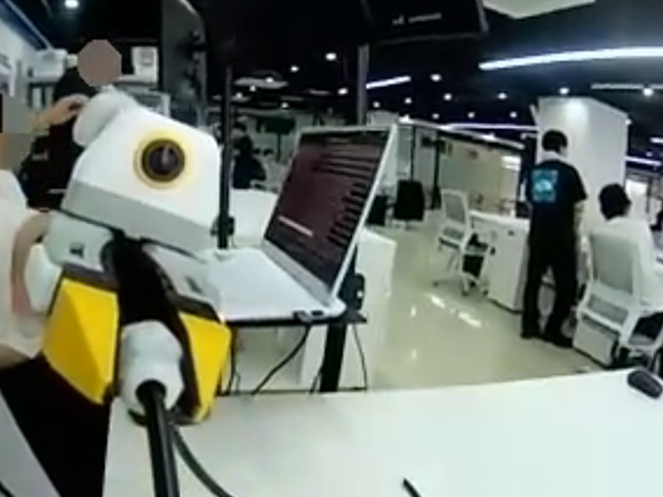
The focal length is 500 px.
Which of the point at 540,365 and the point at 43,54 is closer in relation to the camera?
the point at 540,365

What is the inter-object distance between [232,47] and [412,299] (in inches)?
135.56

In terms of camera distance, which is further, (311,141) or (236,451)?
(311,141)

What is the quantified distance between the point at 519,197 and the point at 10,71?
542.5 centimetres

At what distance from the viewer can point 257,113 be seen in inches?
189.93

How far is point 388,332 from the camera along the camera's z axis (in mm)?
3245

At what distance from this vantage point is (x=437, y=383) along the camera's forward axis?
2.55 metres

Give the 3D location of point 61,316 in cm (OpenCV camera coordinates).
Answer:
(-9.0, 2.2, 14.6)

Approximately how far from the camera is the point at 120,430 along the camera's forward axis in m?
0.52

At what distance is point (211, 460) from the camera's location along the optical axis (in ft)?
1.65

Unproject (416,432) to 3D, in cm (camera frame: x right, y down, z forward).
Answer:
(12.7, 24.3, 63.7)

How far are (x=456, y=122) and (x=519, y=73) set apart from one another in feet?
3.56

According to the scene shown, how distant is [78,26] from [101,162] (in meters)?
5.04

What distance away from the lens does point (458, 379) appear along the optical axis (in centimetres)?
264.5

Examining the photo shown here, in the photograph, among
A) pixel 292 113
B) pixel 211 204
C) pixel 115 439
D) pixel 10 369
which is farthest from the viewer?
pixel 292 113

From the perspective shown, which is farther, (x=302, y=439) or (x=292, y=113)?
(x=292, y=113)

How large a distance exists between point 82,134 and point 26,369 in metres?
0.76

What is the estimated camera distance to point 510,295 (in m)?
4.10

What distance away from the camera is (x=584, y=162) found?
571.1cm

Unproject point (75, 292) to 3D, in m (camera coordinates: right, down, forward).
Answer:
(-0.085, 0.014, 0.149)

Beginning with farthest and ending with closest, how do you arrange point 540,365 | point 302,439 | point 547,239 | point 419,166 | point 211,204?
point 419,166, point 547,239, point 540,365, point 302,439, point 211,204

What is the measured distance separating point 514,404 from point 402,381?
5.948 feet

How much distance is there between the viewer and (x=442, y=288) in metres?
4.63
